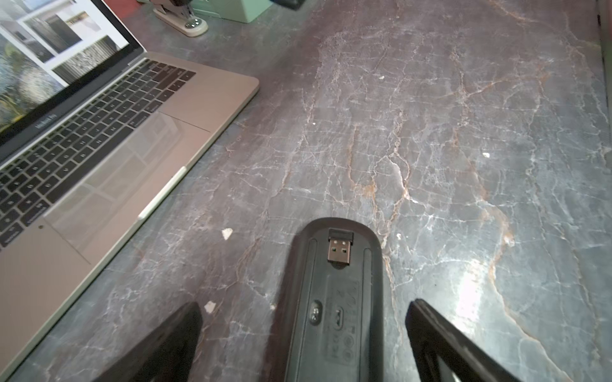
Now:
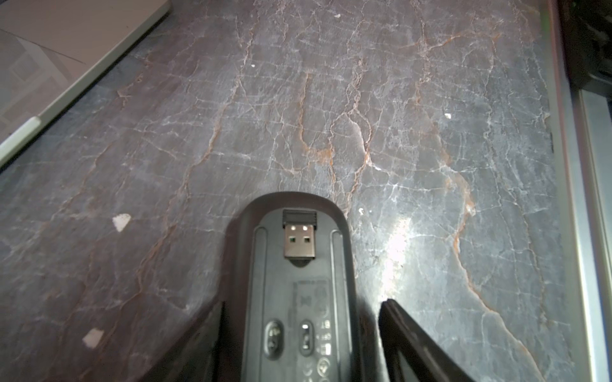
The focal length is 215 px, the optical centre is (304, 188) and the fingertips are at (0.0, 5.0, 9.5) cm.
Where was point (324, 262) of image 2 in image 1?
[357, 268]
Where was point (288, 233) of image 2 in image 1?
[331, 245]
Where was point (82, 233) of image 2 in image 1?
[204, 239]
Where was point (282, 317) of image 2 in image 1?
[322, 300]
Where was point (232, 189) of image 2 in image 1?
[297, 214]
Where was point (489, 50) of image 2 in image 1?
[535, 91]
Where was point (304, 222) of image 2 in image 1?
[343, 239]
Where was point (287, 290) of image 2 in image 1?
[328, 283]
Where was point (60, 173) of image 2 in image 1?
[193, 201]
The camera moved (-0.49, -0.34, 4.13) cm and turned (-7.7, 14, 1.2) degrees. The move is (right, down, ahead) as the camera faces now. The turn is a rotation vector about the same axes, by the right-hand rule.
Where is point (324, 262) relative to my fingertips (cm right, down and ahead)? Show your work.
Match in image 1: (357, 268)
Lens distortion: small
Without the rotation = (357, 268) rotated by (7.7, -14, -1.2) degrees = (304, 234)
Shift in y = 234 − 262 = -28 px
Pixels from centre = 234 − 188 = 46 px
Depth = (focal length × move down − pixels from centre × move ahead) ÷ shift = (215 × (-0.34) − 46 × 4.13) ÷ (-28) = (-73.1 − 189.98) ÷ (-28) = -263.08 ÷ (-28) = 9.4 cm
Right of the camera ≈ 0.9 cm
Down from the camera ≈ 3.0 cm
Offset = (right, down, depth) − fingertips = (0.9, 3.0, 9.4) − (0.0, 5.0, 9.5) = (0.9, -2.0, -0.1) cm
Would closing now pinch that exact spot? no
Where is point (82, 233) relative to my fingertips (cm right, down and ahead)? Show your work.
Match in image 1: (204, 239)
Lens distortion: small
Without the rotation = (204, 239) rotated by (7.7, -14, -1.2) degrees = (135, 218)
Shift in x = 135 − 82 = 53 px
Pixels from centre = 135 − 304 = -169 px
Depth = (focal length × move right − pixels from centre × move ahead) ÷ shift = (215 × (-0.49) − (-169) × 4.13) ÷ 53 = (-105.35 − (-697.97)) ÷ 53 = 592.62 ÷ 53 = 11.2 cm
Right of the camera = (x − centre x) × depth ÷ focal length = (82 − 304) × 11.2 ÷ 215 = -11.6 cm
Down from the camera = (y − centre y) × depth ÷ focal length = (233 − 188) × 11.2 ÷ 215 = 2.3 cm
Offset = (right, down, depth) − fingertips = (-11.6, 2.3, 11.2) − (0.0, 5.0, 9.5) = (-11.6, -2.7, 1.7) cm
Would closing now pinch that exact spot? no
